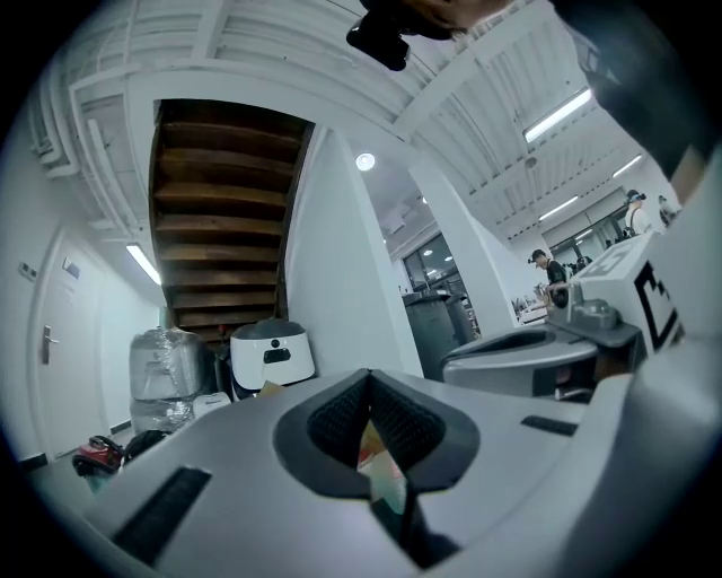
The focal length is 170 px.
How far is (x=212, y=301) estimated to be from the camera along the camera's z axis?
56.63 inches

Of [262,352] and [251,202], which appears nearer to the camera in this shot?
[262,352]

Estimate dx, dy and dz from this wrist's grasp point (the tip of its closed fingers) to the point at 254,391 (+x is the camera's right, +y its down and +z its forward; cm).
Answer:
(-62.3, 51.9, 66.0)

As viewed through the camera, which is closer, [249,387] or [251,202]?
[249,387]

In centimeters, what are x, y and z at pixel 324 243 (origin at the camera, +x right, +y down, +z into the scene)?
(-26.3, -29.1, 106.8)

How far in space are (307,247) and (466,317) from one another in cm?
150.0

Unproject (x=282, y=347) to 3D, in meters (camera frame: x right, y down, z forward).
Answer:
(-0.503, 0.359, 0.955)

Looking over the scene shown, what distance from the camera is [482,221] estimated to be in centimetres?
325.9

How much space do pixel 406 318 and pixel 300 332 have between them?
78.7cm

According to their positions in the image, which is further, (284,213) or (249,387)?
(284,213)

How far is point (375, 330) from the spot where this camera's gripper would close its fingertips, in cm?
60.1

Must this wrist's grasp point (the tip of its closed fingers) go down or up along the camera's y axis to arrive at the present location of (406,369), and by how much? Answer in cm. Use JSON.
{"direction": "down", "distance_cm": 23.6}

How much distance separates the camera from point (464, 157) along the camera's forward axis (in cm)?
178.9

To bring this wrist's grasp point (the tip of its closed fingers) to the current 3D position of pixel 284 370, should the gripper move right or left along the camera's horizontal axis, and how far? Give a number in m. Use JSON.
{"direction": "left", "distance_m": 0.483}

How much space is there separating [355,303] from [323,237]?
0.544m

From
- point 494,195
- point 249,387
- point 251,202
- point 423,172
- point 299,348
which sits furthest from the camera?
point 494,195

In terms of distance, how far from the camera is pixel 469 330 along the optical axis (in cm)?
132.6

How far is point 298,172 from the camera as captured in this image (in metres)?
1.270

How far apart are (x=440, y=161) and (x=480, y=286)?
1800 mm

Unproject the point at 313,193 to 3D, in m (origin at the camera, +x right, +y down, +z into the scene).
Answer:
(-0.416, -0.759, 1.237)

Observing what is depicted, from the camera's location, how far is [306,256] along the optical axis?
1.372 metres

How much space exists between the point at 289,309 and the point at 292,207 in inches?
46.21

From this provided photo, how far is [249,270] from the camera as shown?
1.614m

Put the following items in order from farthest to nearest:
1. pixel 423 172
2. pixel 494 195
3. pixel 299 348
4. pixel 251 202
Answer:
pixel 494 195
pixel 423 172
pixel 251 202
pixel 299 348

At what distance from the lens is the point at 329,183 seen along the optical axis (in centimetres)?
99.6

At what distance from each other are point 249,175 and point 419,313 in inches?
65.21

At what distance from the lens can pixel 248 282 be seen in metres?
1.563
